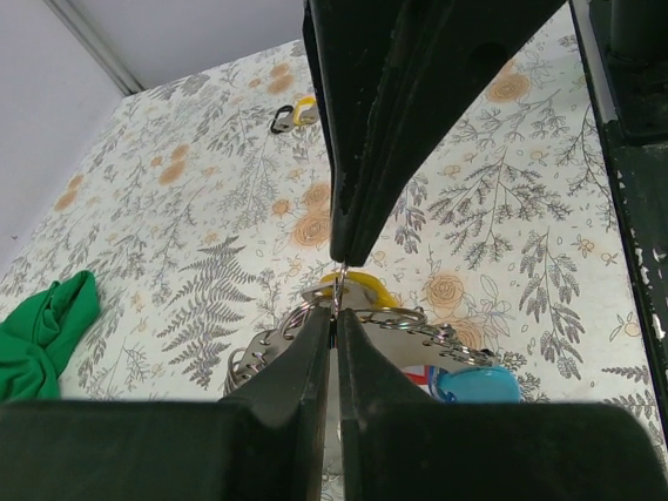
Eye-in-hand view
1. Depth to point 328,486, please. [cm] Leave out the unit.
27.0
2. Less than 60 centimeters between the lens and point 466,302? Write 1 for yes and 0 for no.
1
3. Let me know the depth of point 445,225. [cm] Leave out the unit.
35.1
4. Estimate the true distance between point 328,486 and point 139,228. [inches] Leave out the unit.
15.0
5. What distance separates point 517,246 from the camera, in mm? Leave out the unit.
315
